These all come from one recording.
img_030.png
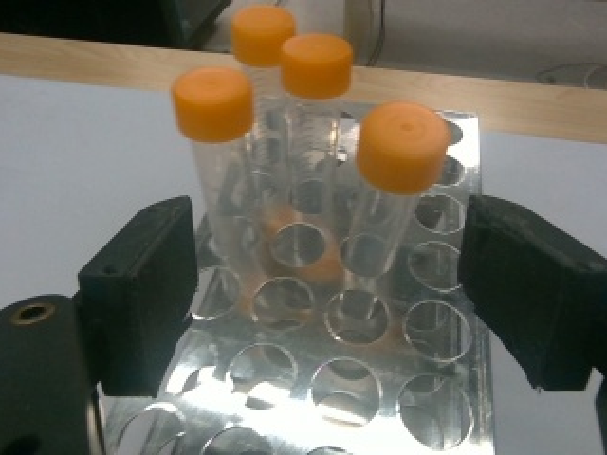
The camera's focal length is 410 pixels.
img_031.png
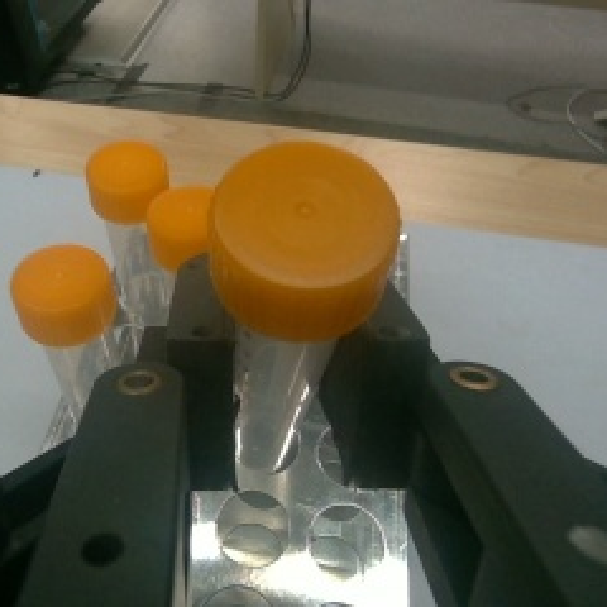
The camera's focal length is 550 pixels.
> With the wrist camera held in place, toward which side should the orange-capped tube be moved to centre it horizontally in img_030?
left
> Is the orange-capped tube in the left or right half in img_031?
left
